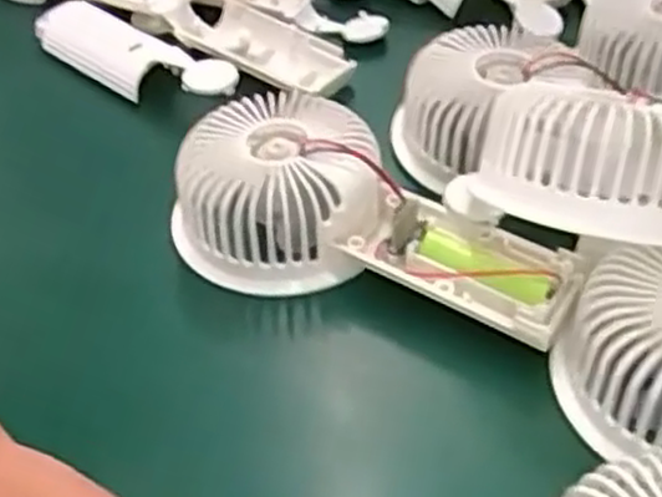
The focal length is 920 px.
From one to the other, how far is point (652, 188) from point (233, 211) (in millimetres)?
151

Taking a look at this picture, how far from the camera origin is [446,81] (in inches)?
15.40

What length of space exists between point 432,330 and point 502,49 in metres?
0.135

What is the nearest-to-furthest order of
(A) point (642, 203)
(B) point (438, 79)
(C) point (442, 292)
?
(A) point (642, 203) < (C) point (442, 292) < (B) point (438, 79)

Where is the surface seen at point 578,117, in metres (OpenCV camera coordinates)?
(0.081, -0.043, 0.299)

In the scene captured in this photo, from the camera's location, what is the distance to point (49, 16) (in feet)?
1.578

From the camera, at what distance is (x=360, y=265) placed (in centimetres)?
34.8

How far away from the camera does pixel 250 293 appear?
13.98 inches

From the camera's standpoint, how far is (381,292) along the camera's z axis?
345 millimetres

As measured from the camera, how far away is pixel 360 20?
48.5cm

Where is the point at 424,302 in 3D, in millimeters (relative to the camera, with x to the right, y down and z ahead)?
(34, 19, 335)

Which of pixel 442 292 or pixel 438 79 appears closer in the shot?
pixel 442 292

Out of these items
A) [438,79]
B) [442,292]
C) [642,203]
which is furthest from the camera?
[438,79]

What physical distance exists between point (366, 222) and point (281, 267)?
3.8 cm

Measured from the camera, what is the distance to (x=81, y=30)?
1.559 ft

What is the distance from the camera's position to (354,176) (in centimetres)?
34.9

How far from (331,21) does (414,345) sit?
0.219 metres

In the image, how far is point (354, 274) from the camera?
35.1 centimetres

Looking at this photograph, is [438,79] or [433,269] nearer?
[433,269]

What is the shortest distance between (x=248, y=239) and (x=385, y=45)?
16.9 cm

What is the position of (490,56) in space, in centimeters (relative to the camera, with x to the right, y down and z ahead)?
(6.9, -8.3, 39.4)

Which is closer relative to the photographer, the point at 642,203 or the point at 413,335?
the point at 642,203

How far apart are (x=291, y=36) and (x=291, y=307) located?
166 mm
